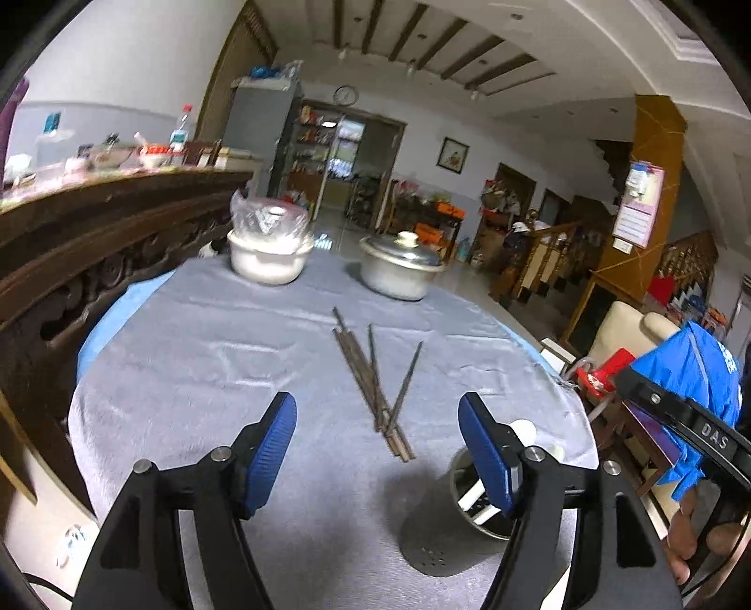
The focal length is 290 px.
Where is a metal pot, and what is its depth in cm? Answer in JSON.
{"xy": [397, 268], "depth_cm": 62.1}
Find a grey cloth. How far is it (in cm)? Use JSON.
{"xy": [194, 369], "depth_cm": 29.0}
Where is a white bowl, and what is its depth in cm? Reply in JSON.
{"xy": [264, 268], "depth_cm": 51.5}
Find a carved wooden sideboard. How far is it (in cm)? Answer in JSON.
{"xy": [147, 233], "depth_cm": 38.0}
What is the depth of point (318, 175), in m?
4.243
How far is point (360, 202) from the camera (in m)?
4.826
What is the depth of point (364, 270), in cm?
67.7
